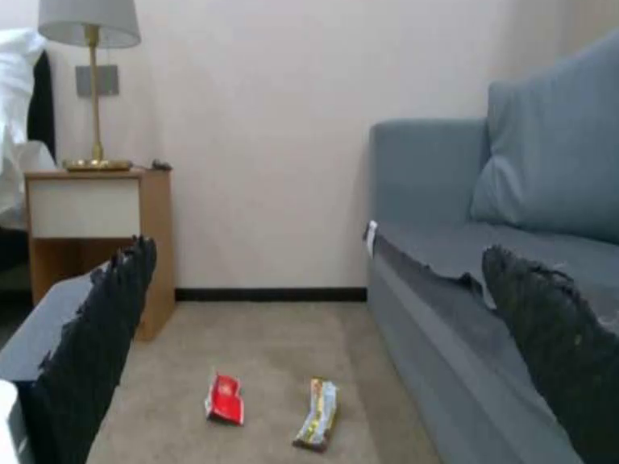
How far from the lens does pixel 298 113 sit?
167.4 cm

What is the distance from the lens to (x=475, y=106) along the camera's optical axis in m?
1.697

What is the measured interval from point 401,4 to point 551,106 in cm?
68.0

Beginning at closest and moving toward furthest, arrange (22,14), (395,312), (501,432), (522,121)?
1. (501,432)
2. (395,312)
3. (522,121)
4. (22,14)

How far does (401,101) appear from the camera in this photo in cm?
168.4

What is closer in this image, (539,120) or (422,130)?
(539,120)

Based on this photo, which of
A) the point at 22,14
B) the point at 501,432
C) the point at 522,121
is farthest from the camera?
the point at 22,14

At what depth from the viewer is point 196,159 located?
5.460ft

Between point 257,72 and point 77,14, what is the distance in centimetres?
67.8

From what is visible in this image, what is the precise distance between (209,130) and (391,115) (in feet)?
2.520

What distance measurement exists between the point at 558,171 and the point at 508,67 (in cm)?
64.2

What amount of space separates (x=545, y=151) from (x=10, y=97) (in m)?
1.831

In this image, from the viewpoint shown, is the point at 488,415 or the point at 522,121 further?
the point at 522,121

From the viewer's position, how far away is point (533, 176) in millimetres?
1256

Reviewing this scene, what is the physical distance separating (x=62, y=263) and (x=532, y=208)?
5.360ft

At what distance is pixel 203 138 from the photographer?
1661 mm

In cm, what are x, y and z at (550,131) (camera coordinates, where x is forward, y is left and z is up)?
(123.4, -72.1, 22.5)

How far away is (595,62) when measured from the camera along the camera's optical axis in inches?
45.27

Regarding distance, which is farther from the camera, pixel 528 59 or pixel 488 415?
pixel 528 59

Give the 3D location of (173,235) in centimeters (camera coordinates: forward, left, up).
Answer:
(168.1, 59.8, -1.3)

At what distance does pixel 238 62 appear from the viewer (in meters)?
1.648

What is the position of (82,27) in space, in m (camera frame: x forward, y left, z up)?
(1.277, 0.760, 0.513)

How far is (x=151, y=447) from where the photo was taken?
83.7cm
